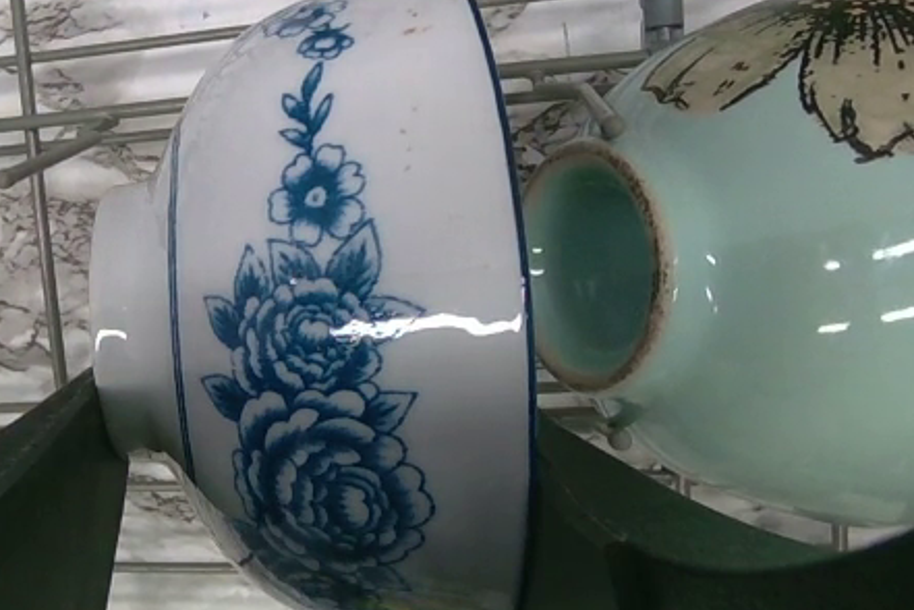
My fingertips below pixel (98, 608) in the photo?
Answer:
No.
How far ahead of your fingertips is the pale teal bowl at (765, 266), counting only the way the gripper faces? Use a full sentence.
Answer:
To be level with the pale teal bowl at (765, 266), the gripper must still advance 1.0 cm.
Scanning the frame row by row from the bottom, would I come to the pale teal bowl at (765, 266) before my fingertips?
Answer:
No.
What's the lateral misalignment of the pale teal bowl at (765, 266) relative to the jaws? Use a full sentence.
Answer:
The sideways correction needed to align the end effector with the pale teal bowl at (765, 266) is 8.1 cm right.
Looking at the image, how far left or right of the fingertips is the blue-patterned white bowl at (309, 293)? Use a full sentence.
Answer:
The lateral offset of the blue-patterned white bowl at (309, 293) from the gripper fingertips is 0.3 cm right.
